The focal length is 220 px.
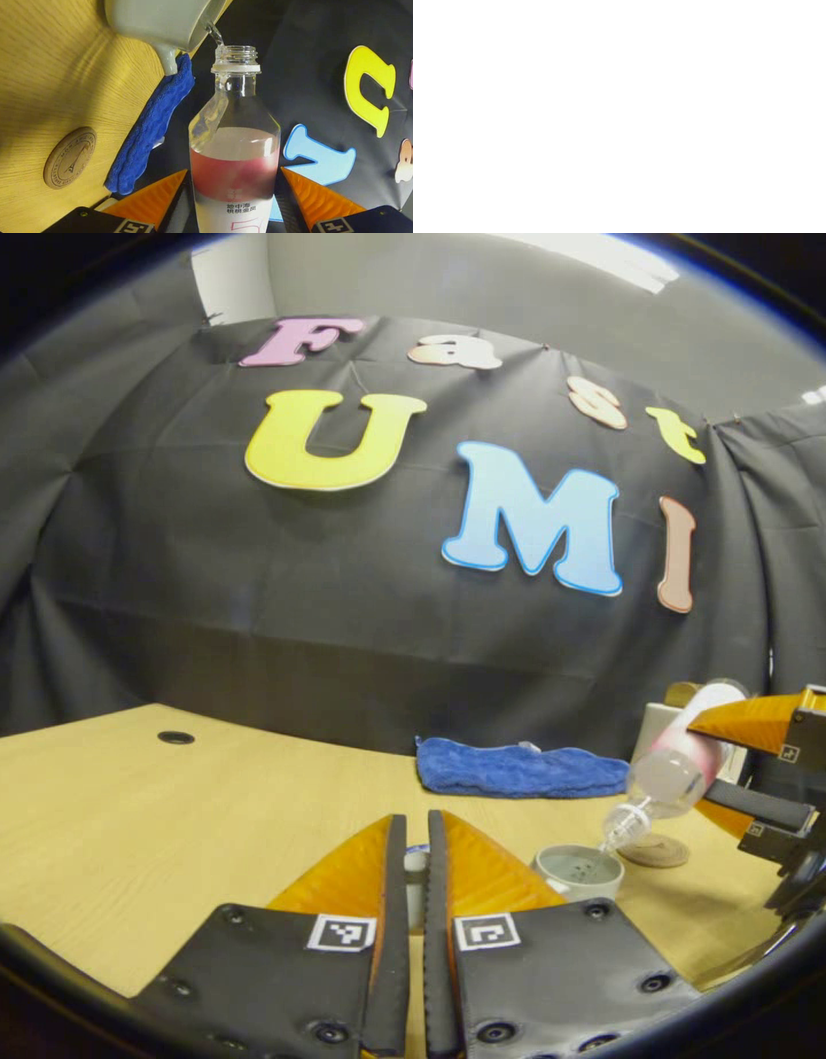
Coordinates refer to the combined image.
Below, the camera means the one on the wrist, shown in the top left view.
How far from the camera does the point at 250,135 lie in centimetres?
11.5

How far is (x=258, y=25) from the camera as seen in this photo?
1.976ft

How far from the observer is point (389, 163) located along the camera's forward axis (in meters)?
0.649

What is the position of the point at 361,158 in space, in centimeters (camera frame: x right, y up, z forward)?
(56.1, -20.9, 62.1)

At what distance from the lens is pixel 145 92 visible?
34.0 cm

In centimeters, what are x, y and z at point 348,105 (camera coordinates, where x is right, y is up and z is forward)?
(49.7, 2.2, 62.4)

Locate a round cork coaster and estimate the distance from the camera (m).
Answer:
(69, 159), 0.165 m

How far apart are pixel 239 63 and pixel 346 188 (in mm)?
766

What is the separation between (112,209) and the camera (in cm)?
9.6

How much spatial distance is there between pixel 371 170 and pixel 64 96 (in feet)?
3.074

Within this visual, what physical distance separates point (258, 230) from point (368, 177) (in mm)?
781

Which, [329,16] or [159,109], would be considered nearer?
[159,109]

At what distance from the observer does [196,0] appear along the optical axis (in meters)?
0.098

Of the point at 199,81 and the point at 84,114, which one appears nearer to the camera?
the point at 84,114

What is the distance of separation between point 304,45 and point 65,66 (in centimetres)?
67.8

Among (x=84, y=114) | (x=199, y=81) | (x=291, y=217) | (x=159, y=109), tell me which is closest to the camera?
(x=291, y=217)

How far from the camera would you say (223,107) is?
12.1 centimetres

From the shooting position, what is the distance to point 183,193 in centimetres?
12.4

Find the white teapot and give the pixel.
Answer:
[164, 1]

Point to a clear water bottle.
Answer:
[235, 146]
